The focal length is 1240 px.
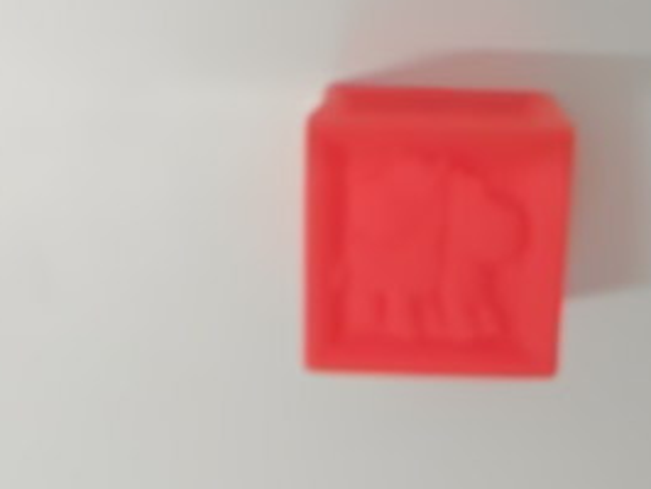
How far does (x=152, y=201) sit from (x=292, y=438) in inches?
2.76

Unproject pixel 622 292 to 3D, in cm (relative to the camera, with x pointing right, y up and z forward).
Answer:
(7.4, -1.2, 30.2)

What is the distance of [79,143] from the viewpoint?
1.008 ft

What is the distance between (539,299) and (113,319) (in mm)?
116

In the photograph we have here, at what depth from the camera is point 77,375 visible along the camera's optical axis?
0.322m

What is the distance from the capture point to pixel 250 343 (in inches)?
12.40

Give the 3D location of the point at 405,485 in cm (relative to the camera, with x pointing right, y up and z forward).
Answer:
(2.1, -6.3, 32.0)

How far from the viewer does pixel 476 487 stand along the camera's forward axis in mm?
318

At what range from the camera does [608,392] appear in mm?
309

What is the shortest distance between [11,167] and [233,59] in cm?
6.1

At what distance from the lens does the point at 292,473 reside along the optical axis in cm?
32.2

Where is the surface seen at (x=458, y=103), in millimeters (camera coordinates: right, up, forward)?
(31, 32, 286)

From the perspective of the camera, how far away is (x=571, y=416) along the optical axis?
1.021ft

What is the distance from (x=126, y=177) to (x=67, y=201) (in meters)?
0.016

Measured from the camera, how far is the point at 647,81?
11.42 inches

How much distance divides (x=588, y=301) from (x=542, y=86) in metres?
0.055

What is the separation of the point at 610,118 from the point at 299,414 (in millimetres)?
108

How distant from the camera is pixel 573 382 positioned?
309 mm
